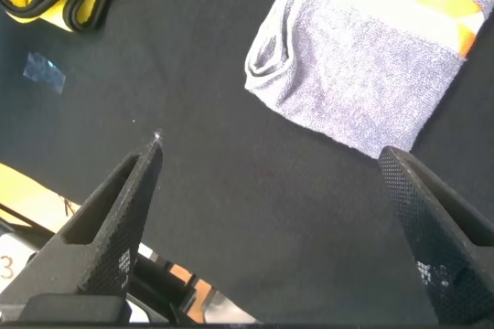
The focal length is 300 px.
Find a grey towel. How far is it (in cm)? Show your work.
Position in the image: (352, 68)
Edge pixels: (263, 22), (438, 100)
Span in pixels = √((438 - 263)² + (100 - 22)²) = 192 px
Actual span ≈ 16.0 cm
Depth = focal length · actual span / span in pixels = 300 · 16.0 / 192 = 25.0 cm
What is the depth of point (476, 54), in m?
0.262
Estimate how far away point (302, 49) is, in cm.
25.5
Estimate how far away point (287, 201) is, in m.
0.328
